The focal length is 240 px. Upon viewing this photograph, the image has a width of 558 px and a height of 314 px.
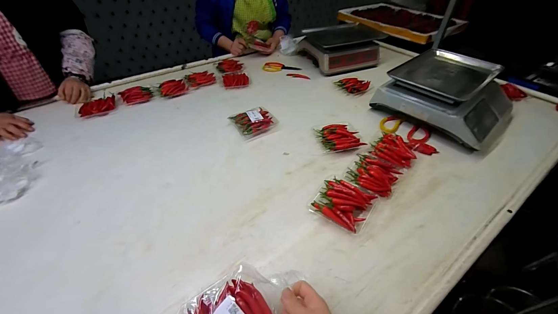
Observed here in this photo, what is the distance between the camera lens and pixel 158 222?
1.753 ft

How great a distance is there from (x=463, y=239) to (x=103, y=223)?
76.7 centimetres

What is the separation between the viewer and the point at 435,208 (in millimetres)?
556

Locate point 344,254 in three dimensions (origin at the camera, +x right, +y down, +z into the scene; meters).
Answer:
(0.129, 0.191, 0.476)

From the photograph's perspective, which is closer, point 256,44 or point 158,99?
point 158,99

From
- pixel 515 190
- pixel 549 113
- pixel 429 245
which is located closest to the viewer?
pixel 429 245

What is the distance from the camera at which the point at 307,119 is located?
82.6cm

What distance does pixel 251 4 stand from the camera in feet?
3.916

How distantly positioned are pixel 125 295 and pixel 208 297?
0.196 metres

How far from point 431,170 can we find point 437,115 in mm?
174

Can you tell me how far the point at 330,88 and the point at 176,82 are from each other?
62.3 centimetres

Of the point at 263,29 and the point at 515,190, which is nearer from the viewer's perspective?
the point at 515,190

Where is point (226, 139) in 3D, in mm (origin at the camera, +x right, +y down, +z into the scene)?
(-161, -52, 741)

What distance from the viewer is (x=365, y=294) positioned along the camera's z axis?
16.59 inches

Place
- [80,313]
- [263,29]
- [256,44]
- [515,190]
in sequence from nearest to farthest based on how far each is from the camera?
[80,313] < [515,190] < [256,44] < [263,29]

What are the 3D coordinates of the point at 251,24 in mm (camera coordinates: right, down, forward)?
(-142, -684, 1253)

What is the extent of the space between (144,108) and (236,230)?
24.35 inches

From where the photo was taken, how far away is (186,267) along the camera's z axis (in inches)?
18.45

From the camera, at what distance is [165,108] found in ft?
2.873

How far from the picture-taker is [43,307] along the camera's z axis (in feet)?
1.376

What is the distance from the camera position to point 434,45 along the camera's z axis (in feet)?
3.916

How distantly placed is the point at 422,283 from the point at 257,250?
306 millimetres

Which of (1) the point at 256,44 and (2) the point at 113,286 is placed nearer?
(2) the point at 113,286
